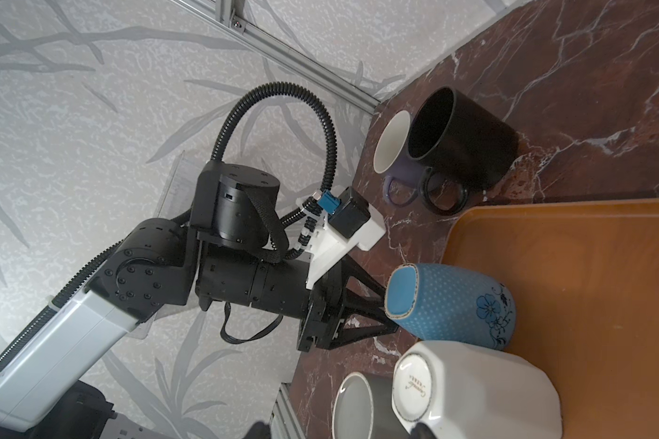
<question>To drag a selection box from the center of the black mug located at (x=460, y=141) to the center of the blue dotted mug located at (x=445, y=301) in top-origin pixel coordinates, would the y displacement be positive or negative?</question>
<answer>positive</answer>
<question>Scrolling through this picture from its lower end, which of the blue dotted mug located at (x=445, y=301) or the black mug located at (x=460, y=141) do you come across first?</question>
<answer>the blue dotted mug</answer>
